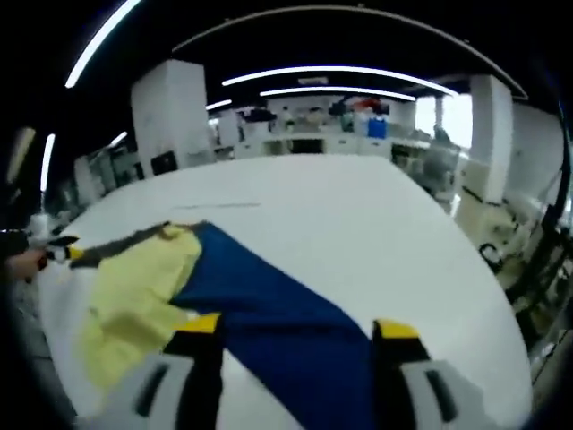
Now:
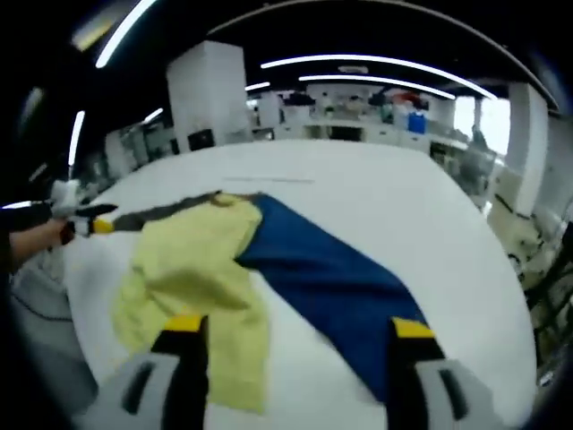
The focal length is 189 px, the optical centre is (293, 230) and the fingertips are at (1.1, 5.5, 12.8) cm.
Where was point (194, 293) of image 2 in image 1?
[138, 337]
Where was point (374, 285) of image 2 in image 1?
[313, 322]
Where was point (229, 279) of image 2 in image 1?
[165, 323]
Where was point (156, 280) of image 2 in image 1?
[106, 324]
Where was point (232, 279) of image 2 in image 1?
[168, 323]
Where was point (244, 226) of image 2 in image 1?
[182, 261]
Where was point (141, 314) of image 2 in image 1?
[102, 356]
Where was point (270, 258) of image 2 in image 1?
[207, 297]
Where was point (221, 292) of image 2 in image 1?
[159, 338]
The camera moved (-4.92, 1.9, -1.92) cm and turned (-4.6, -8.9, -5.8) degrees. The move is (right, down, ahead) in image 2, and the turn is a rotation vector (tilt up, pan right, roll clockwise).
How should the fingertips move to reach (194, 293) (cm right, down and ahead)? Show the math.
Same point in image 1: (138, 337)
Lens distortion: too large to triangulate
Depth ≈ 18.0 cm
Right of the camera ≈ -10.9 cm
Down from the camera ≈ 6.9 cm
Offset = (right, down, depth) - fingertips = (-10.9, 6.9, 18.0) - (1.1, 5.5, 12.8) = (-12.0, 1.4, 5.2) cm
If I closed now, would that point be between the fingertips? no
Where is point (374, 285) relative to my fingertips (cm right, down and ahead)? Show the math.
Same point in image 1: (313, 322)
Lens distortion: too large to triangulate
Depth ≈ 18.5 cm
Right of the camera ≈ 8.8 cm
Down from the camera ≈ 5.9 cm
Offset = (right, down, depth) - fingertips = (8.8, 5.9, 18.5) - (1.1, 5.5, 12.8) = (7.7, 0.4, 5.7) cm
If I closed now, would that point be between the fingertips? no
